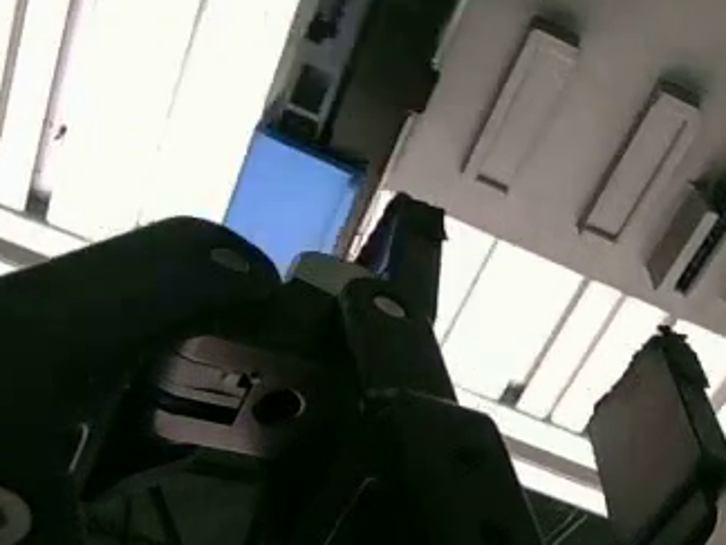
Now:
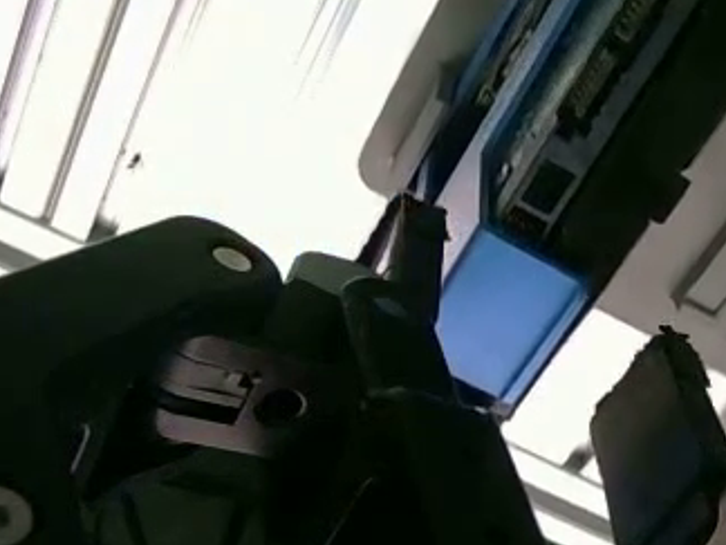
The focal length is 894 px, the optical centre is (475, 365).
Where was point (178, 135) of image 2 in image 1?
[95, 104]
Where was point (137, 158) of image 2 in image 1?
[64, 129]
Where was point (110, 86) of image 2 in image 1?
[27, 62]
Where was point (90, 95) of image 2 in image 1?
[10, 72]
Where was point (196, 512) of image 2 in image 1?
[224, 498]
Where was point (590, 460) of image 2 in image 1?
[525, 394]
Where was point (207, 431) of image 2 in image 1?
on the gripper
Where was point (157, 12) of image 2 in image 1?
out of view
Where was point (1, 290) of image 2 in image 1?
on the gripper
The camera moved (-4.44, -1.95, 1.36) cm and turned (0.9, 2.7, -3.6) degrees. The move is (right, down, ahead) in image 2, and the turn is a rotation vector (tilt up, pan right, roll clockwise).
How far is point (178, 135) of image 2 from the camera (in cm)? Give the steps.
Match in image 1: (95, 104)
Lens distortion: small
Without the rotation = (95, 104) rotated by (-0.9, -2.7, 3.6) degrees = (63, 89)
Shift in x = 63 − 178 = -115 px
Pixels from centre = 63 − 475 = -412 px
Depth = (focal length × move right − pixels from centre × move ahead) / shift = (894 × (-4.44) − (-412) × 1.36) / (-115) = (-3969.36 − (-560.32)) / (-115) = -3409.04 / (-115) = 29.6 cm
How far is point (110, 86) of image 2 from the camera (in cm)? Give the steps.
Match in image 1: (27, 62)
Lens distortion: small
Without the rotation = (27, 62) rotated by (-0.9, -2.7, 3.6) degrees = (-4, 41)
Shift in x = -4 − 110 = -114 px
Pixels from centre = -4 − 475 = -479 px
Depth = (focal length × move right − pixels from centre × move ahead) / shift = (894 × (-4.44) − (-479) × 1.36) / (-114) = (-3969.36 − (-651.44)) / (-114) = -3317.92 / (-114) = 29.1 cm
